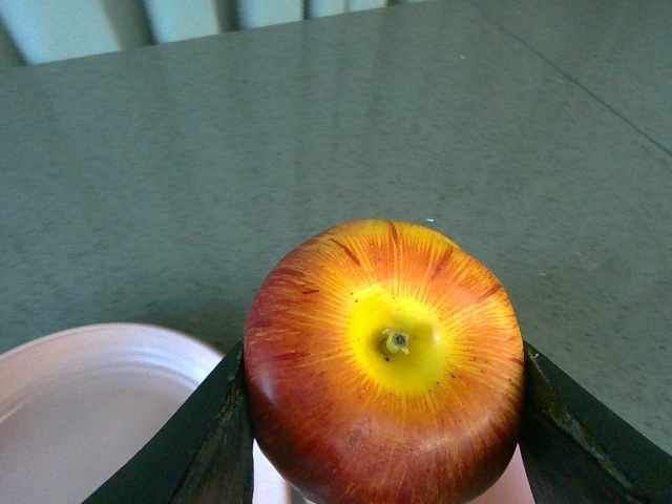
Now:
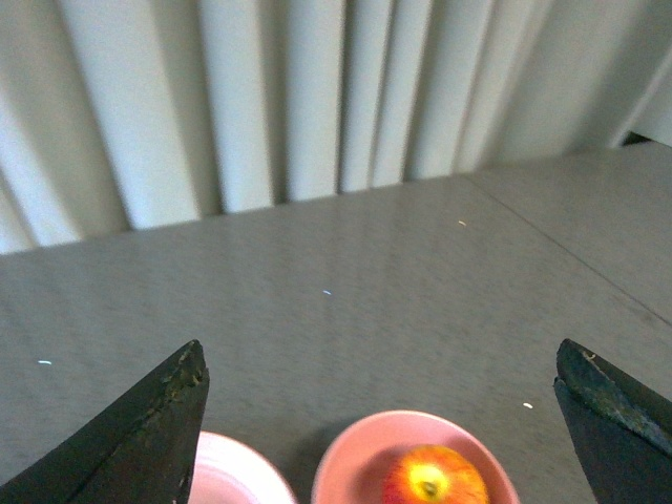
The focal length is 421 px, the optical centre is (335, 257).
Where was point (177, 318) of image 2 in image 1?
[99, 180]
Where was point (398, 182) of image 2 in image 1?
[383, 5]
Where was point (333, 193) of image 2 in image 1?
[299, 18]
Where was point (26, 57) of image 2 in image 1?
out of view
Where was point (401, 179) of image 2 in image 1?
[387, 2]
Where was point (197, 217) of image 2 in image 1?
[118, 48]
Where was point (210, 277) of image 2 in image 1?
[141, 126]
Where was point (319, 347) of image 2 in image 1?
[288, 211]
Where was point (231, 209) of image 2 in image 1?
[164, 38]
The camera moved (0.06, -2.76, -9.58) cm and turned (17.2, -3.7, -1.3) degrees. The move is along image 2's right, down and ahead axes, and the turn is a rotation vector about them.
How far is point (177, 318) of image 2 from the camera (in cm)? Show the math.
In image 1: (99, 180)
Lens distortion: small
Without the rotation = (99, 180) rotated by (-17.2, 3.7, 1.3) degrees = (136, 303)
Parallax in x = 136 - 177 = -41 px
Pixels from centre = 136 - 335 = -199 px
Depth = (focal length * move right - pixels from centre * move ahead) / parallax = (421 * 0.06 - (-199) * (-9.58)) / (-41) = (25.26 - 1906.42) / (-41) = -1881.16 / (-41) = 45.9 cm
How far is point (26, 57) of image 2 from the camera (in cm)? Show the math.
In image 1: out of view, so can't triangulate
Estimated depth: about 42.4 cm
